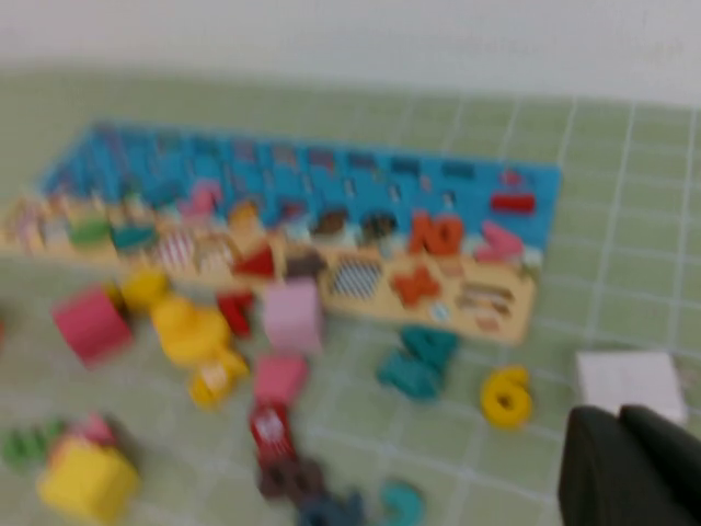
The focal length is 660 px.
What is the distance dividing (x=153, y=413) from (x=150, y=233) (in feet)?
0.56

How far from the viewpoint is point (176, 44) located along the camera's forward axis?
27.83 inches

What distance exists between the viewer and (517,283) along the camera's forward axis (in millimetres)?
470

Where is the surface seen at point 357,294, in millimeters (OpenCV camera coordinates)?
(12, 17, 480)

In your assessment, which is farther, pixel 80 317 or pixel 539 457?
pixel 80 317

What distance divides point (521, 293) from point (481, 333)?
4.5 centimetres

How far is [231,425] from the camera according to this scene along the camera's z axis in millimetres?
428

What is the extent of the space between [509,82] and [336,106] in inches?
6.48

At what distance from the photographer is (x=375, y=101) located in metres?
0.65

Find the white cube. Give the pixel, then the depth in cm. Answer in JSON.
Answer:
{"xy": [630, 379], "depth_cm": 38.8}

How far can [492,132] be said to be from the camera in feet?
1.95

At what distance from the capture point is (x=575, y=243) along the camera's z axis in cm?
49.6

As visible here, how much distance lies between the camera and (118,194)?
595 mm

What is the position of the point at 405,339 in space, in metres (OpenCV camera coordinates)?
(0.043, 0.046, 0.442)

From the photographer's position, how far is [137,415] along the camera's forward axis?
44.2cm

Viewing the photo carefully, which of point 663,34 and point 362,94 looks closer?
point 663,34

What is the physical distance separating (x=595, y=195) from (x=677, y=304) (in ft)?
0.38

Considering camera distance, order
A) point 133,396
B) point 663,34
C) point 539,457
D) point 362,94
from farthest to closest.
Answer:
point 362,94 > point 663,34 > point 133,396 > point 539,457
